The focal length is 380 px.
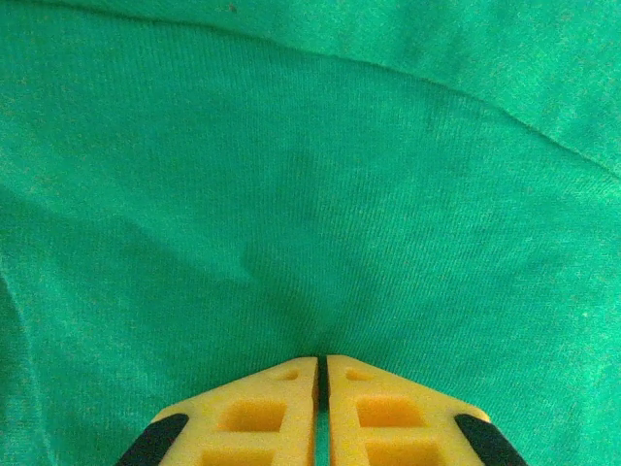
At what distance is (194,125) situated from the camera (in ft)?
0.25

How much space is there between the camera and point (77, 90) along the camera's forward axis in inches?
2.81

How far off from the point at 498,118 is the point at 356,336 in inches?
2.31

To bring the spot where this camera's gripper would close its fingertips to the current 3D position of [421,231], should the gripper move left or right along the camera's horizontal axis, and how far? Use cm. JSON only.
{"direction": "right", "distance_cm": 2.3}

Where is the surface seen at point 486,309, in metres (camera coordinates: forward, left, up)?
(0.092, -0.042, -0.018)

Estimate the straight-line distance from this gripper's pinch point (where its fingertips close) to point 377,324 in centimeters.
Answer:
1.9

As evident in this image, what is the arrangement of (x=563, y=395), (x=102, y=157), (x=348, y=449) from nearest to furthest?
(x=348, y=449) → (x=102, y=157) → (x=563, y=395)

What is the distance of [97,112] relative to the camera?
0.238ft

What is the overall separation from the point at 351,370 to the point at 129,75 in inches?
2.92

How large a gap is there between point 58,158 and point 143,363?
0.149ft

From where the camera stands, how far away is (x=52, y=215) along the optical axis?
0.07 meters

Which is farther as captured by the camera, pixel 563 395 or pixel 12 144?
pixel 563 395

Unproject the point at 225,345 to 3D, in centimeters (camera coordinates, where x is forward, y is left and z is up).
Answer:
(8.6, 2.0, -2.5)

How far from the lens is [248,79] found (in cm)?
7.6

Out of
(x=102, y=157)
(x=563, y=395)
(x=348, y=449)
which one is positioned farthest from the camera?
(x=563, y=395)

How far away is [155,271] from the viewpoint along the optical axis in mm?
79

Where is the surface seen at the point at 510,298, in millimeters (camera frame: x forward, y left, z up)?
(93, -48, -16)

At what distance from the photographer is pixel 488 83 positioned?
0.08 m

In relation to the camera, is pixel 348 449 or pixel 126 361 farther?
pixel 126 361

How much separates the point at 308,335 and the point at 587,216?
0.241ft

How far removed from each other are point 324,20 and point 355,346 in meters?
0.07

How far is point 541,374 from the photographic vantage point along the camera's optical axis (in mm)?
97

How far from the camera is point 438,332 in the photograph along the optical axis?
0.299 ft

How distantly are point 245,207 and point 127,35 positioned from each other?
3.9 centimetres

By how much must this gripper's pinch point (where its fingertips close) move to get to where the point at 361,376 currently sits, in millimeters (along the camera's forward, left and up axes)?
(-14, -8, 5)
